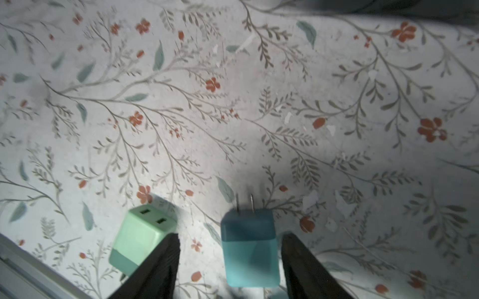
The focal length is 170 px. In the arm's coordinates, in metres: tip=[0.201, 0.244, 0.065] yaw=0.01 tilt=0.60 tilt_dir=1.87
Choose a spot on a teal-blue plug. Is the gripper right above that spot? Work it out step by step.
Teal-blue plug: pixel (250, 248)
Going straight down, the gripper lands at: (242, 227)
Error right in the image ≈ 0.006 m
Error up in the image ≈ -0.012 m
Image right, in the arm's axes = (cos(yaw), sin(yaw)) = (cos(0.01), sin(0.01)) = (1.000, 0.010)
Image up, in the arm's axes = (-sin(yaw), cos(yaw)) = (-0.010, 1.000)
Move = error right * image right + error up * image up = 0.006 * (1.000, 0.010) + (-0.012) * (-0.010, 1.000) = (0.006, -0.012) m
Goal = tip + move = (0.201, 0.244) + (0.006, -0.012) = (0.207, 0.232) m
Distance to move = sqrt(0.006^2 + (-0.012)^2) = 0.013 m
Lined up (within 0.02 m)? 0.013 < 0.02, so yes
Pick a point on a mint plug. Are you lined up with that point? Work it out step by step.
Mint plug: pixel (141, 236)
Going straight down, the gripper lands at: (242, 227)
Error right in the image ≈ -0.086 m
Error up in the image ≈ -0.014 m
Image right, in the arm's axes = (cos(yaw), sin(yaw)) = (cos(0.01), sin(0.01)) = (1.000, 0.010)
Image up, in the arm's axes = (-sin(yaw), cos(yaw)) = (-0.010, 1.000)
Move = error right * image right + error up * image up = -0.086 * (1.000, 0.010) + (-0.014) * (-0.010, 1.000) = (-0.086, -0.015) m
Goal = tip + move = (0.201, 0.244) + (-0.086, -0.015) = (0.115, 0.229) m
Distance to move = sqrt((-0.086)^2 + (-0.015)^2) = 0.087 m
Lined up (within 0.02 m)? 0.087 >= 0.02, so no
